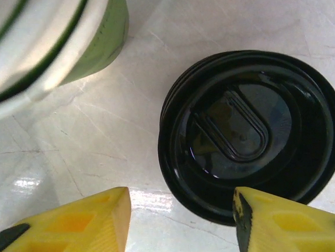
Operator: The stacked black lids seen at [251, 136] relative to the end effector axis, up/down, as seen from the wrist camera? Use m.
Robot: 0.003 up
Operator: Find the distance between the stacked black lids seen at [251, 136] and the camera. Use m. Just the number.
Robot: 0.131
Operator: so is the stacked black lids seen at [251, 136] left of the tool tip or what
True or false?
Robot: False.
